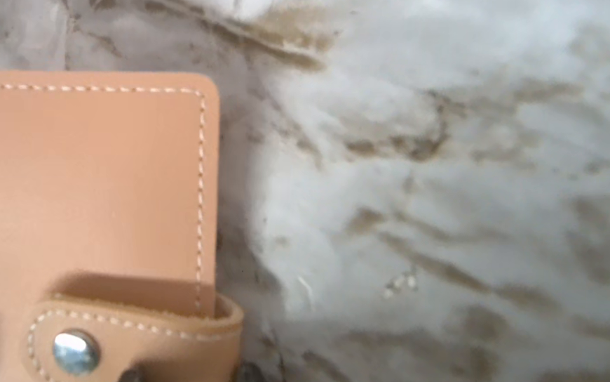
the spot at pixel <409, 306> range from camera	9.1 centimetres
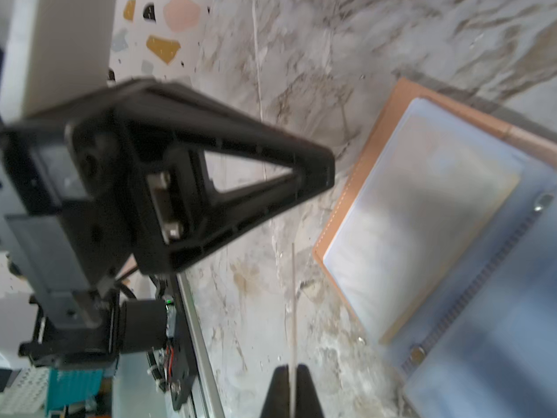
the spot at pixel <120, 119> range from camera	10.0 centimetres
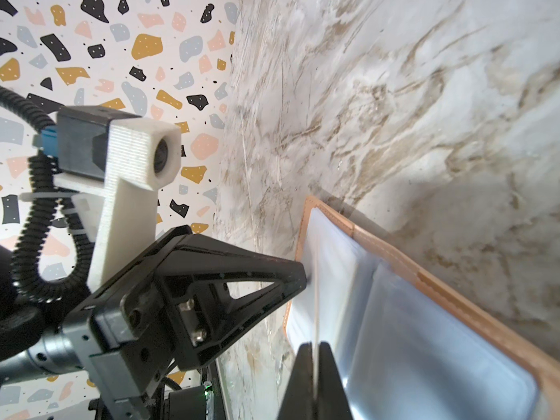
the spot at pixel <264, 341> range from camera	26.5 centimetres
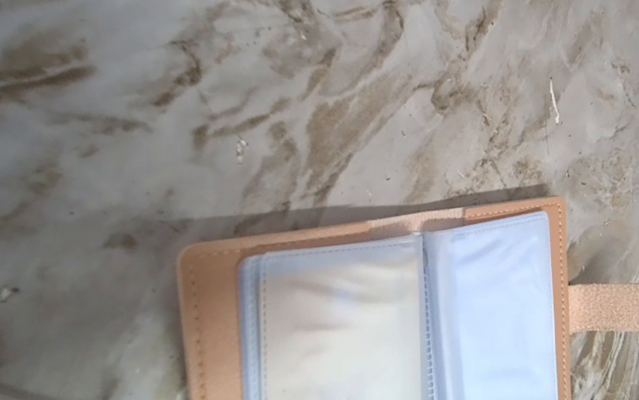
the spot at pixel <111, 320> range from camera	13.7 centimetres
